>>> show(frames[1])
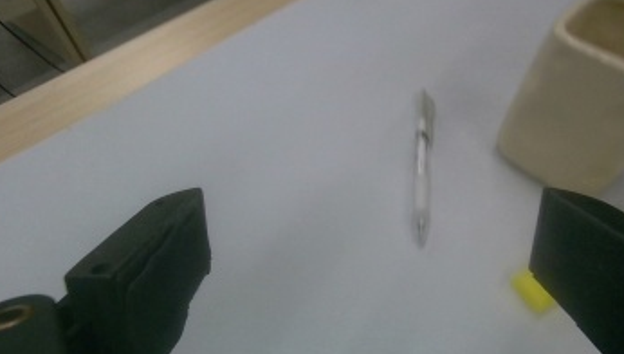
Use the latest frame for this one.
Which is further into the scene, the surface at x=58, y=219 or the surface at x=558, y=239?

surface at x=58, y=219

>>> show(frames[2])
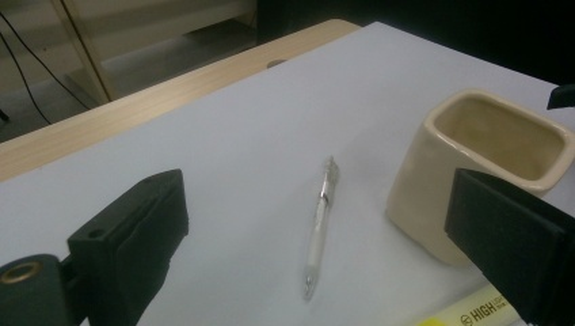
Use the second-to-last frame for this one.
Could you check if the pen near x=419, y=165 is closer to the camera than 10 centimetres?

No.

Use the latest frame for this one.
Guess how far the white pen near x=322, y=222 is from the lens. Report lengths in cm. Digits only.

25.9

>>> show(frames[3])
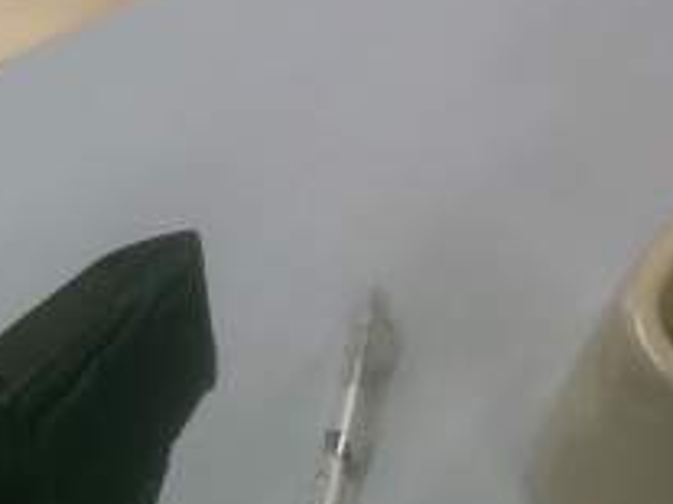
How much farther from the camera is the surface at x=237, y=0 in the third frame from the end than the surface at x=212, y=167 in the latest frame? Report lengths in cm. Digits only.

19.0

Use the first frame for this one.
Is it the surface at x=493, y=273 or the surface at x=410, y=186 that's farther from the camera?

surface at x=410, y=186

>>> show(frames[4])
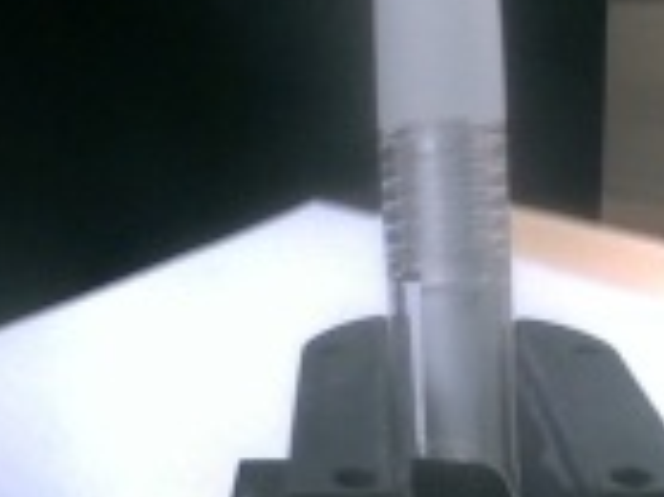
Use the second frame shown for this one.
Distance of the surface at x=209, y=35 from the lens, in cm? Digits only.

193.1

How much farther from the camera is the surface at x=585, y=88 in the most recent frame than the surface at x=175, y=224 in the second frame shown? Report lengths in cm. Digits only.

122.6

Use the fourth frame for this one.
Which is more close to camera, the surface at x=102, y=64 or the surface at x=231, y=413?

surface at x=231, y=413

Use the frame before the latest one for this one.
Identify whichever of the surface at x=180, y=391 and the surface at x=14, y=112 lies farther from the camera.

surface at x=14, y=112

